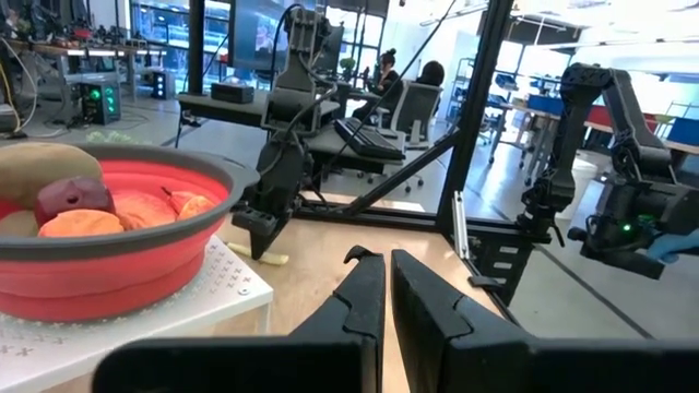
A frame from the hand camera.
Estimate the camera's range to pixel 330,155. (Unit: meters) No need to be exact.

1.12 meters

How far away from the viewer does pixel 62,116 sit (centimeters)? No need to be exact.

399 centimeters

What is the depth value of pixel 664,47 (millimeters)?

4489 millimeters

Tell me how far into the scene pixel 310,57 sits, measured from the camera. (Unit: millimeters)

567 millimeters

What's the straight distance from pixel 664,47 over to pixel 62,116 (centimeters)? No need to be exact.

739 centimeters

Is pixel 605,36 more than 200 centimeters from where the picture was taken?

Yep

